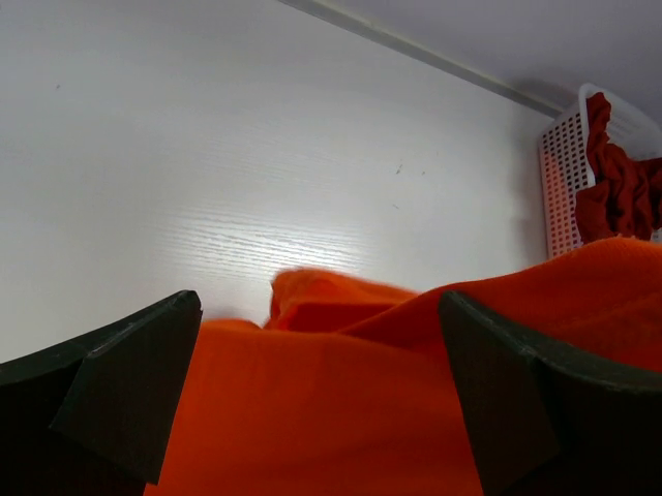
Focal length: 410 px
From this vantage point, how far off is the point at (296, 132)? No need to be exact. Somewhere near 48 cm.
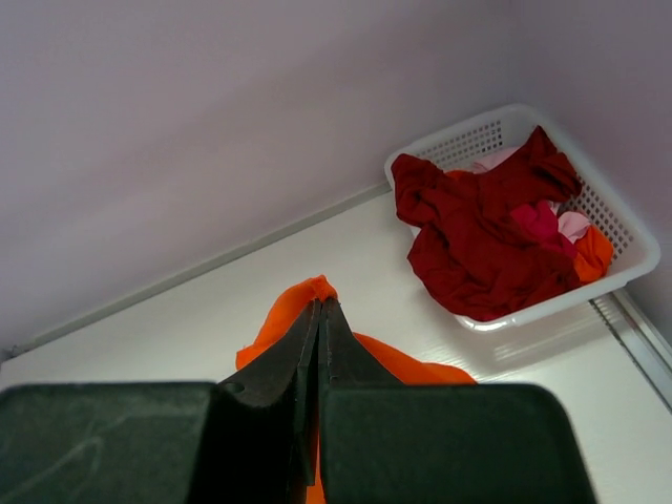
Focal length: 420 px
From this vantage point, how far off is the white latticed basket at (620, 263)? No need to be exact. Somewhere near 54 cm.
